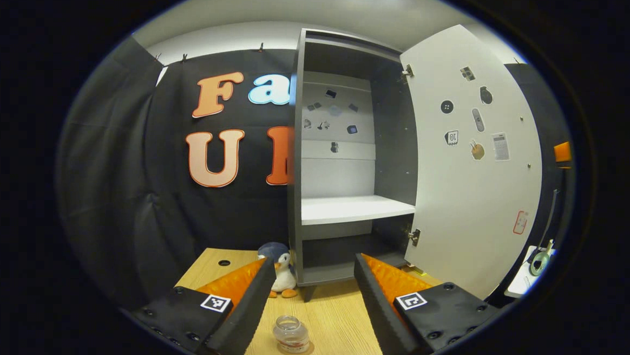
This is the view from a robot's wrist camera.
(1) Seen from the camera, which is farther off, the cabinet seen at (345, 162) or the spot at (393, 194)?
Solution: cabinet seen at (345, 162)
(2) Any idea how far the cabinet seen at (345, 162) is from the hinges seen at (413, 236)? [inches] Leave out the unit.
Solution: 16.1
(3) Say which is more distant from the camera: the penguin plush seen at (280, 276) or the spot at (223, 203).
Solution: spot at (223, 203)
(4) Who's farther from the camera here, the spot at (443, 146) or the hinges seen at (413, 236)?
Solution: hinges seen at (413, 236)
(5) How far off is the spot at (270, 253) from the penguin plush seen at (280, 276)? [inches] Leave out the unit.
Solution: 4.3
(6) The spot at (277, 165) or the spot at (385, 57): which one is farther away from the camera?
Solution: spot at (277, 165)
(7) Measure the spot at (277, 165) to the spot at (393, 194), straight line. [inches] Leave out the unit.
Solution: 20.4
